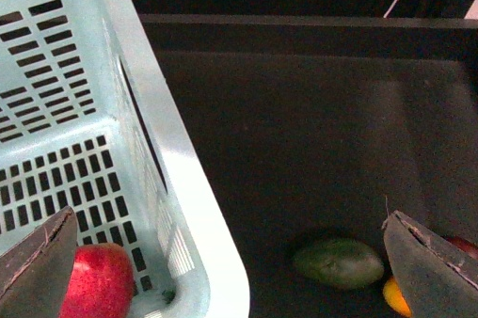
The direct distance between the dark tray at (322, 145) and the green avocado at (340, 262) works out to 210 mm.
The apple lies at roughly 277 mm from the camera.
Between the green avocado and the dark tray, the object deeper in the scene is the dark tray.
At its longest, the green avocado measures roughly 99 mm.
The green avocado measures 58 mm across.
